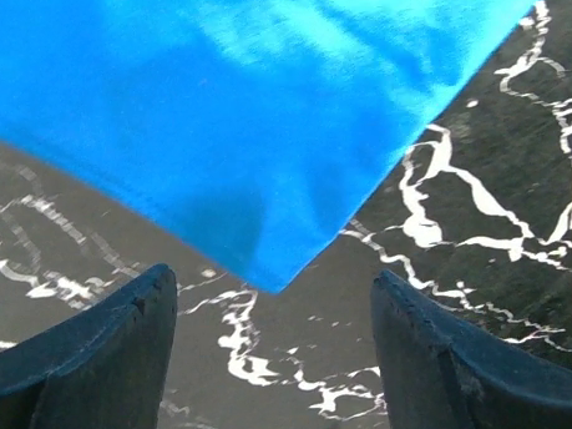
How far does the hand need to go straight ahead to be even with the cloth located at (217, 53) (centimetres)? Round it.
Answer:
7 cm in the pointing direction.
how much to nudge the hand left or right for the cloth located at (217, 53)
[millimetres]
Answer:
Estimate: 17 mm left.
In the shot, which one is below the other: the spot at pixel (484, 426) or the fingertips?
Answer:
The spot at pixel (484, 426) appears below the fingertips in the shot.
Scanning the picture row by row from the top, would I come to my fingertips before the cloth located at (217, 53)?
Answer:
No.
